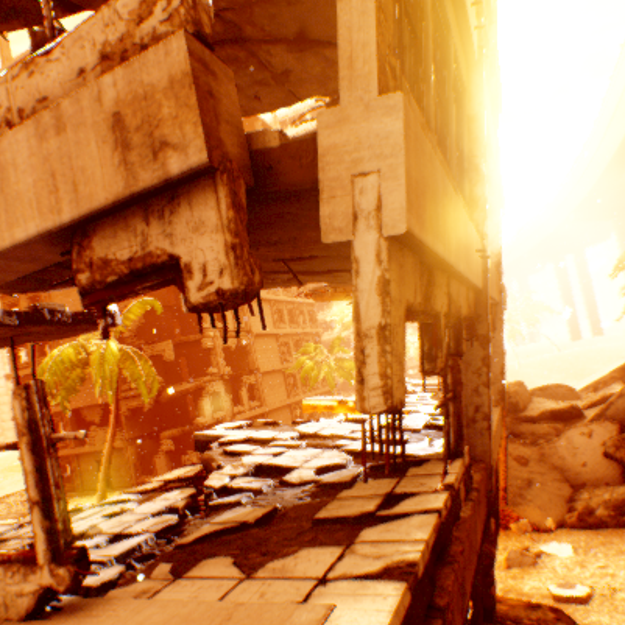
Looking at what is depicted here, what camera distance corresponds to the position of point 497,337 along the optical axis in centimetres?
1156

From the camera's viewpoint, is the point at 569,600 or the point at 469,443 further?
the point at 569,600

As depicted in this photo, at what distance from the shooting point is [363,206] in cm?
260

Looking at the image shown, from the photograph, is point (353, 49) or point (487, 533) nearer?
point (353, 49)

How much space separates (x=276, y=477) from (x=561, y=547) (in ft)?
22.2

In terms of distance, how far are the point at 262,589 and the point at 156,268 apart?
6.64 feet

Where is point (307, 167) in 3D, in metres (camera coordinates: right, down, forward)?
(-0.03, -0.77, 2.76)

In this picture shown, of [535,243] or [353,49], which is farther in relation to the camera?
[535,243]

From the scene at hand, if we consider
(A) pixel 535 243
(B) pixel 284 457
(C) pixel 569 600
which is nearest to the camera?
(B) pixel 284 457

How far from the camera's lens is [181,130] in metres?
2.48

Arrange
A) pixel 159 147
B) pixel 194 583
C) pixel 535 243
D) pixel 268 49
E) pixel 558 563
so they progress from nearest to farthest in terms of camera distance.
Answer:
pixel 159 147 < pixel 194 583 < pixel 268 49 < pixel 558 563 < pixel 535 243

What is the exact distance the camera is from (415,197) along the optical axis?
275 centimetres

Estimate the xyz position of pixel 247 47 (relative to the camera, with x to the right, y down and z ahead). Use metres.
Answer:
(-0.87, -3.38, 6.66)

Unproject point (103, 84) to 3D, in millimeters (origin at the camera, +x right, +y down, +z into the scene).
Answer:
(-1114, -1196, 2683)

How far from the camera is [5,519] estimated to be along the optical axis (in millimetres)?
28535

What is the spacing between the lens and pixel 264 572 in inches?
126

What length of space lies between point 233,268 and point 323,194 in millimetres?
644

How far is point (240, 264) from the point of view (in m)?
2.45

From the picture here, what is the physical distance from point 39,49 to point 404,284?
6.33 m

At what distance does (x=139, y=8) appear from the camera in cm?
272

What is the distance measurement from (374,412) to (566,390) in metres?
16.5

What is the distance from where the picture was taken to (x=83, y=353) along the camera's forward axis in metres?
24.6

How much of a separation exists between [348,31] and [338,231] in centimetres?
100
